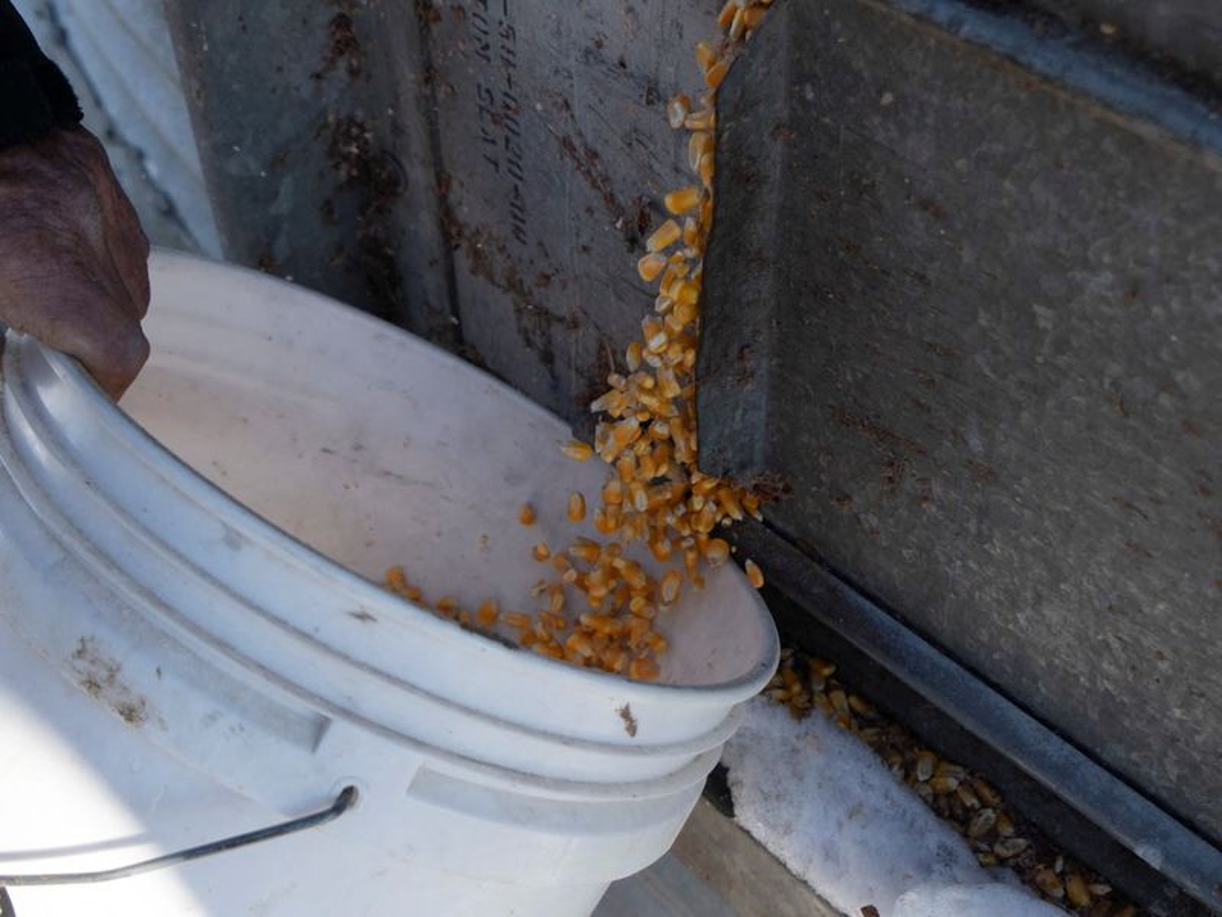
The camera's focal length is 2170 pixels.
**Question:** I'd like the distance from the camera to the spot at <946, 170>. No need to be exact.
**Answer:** 840 millimeters.

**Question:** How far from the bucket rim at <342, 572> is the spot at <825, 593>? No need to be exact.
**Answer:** 340 millimeters.

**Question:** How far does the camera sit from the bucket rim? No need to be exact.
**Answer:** 763 millimeters.

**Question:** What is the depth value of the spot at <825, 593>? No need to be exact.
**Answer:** 1039 millimeters.

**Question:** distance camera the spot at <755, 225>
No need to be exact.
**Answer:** 921 millimeters.

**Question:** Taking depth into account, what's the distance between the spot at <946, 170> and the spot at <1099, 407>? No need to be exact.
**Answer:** 110 millimeters.

